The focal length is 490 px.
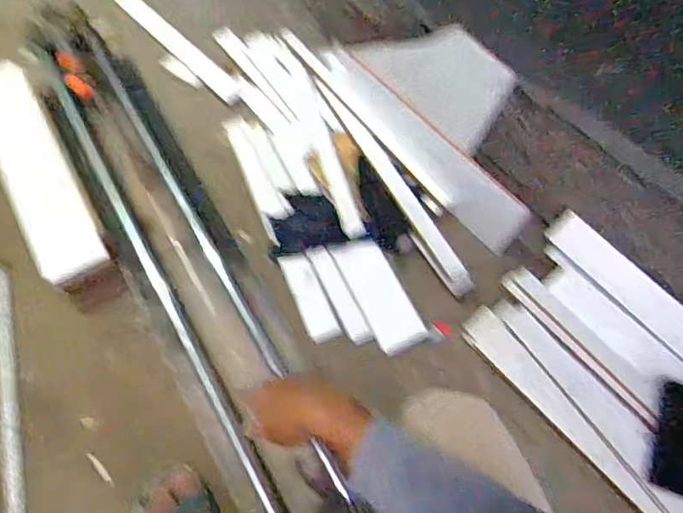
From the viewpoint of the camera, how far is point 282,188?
3.279 ft

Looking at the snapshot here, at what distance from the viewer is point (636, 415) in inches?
31.21

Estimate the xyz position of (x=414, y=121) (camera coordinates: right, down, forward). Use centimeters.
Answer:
(14.8, -27.4, 99.8)

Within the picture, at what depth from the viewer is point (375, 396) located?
2.707 ft

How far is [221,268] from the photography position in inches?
32.86

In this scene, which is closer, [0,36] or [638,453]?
[638,453]

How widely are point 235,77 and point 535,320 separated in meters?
0.831

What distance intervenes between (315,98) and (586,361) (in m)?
0.736

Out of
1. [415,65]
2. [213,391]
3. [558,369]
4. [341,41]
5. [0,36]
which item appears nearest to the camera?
[213,391]

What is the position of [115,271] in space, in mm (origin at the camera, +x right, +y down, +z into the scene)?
(-404, 27, 901)

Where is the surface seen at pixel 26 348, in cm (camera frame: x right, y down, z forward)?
(-55.3, 16.2, 88.7)

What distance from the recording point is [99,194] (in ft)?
3.005

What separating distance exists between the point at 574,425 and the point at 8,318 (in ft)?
3.257

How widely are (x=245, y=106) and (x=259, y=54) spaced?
0.157 metres

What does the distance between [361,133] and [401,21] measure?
0.221 m

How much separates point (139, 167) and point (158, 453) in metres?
0.539

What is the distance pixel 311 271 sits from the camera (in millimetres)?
937

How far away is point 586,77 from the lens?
2.061 ft

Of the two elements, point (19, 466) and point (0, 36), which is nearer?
point (19, 466)

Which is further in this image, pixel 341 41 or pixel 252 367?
pixel 341 41

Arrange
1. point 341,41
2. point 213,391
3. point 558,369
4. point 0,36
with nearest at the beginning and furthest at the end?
point 213,391 → point 558,369 → point 341,41 → point 0,36

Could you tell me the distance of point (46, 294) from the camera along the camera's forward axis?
2.986ft

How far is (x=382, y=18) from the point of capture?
38.30 inches
